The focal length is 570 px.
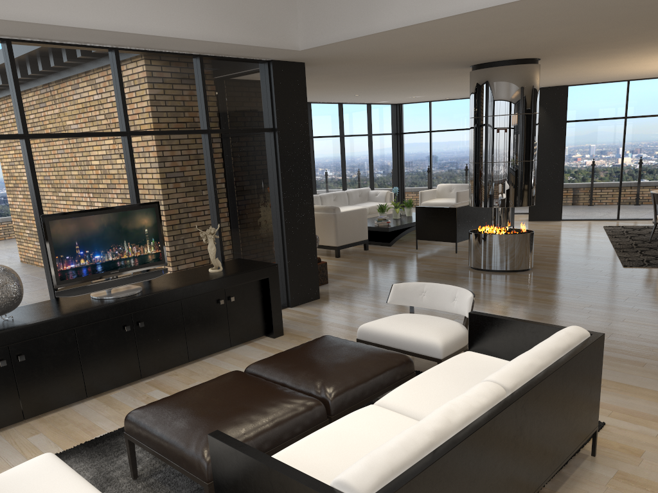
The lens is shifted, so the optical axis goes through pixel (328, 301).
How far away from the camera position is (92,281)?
181 inches

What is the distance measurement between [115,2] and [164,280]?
2224 mm

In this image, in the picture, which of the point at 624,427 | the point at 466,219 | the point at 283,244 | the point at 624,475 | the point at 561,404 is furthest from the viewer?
the point at 466,219

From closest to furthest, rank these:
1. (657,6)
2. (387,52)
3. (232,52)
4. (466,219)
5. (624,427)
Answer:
(624,427)
(657,6)
(232,52)
(387,52)
(466,219)

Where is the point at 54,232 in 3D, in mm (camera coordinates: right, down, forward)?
(-2068, -519, 4279)

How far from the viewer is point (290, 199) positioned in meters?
6.46

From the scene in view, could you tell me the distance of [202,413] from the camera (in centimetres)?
302

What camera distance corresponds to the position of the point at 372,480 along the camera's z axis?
1.81 m

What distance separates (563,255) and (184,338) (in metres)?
6.18

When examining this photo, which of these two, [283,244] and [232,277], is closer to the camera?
[232,277]

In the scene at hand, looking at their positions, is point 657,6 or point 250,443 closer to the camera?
point 250,443

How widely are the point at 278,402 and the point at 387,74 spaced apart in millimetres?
6097

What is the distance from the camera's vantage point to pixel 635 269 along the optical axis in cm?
755

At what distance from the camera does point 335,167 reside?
41.8 feet

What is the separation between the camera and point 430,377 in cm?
322

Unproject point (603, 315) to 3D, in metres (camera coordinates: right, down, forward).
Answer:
(2.79, 0.15, 5.76)

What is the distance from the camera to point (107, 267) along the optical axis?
4.62 metres

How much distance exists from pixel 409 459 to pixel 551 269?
660cm

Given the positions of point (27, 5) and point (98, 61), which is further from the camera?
point (98, 61)

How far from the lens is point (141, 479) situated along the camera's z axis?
3.29 m

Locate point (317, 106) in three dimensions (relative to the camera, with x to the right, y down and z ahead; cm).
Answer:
(-24, -413, 1208)

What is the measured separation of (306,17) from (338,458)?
14.7 ft

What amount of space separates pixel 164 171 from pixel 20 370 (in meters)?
2.28
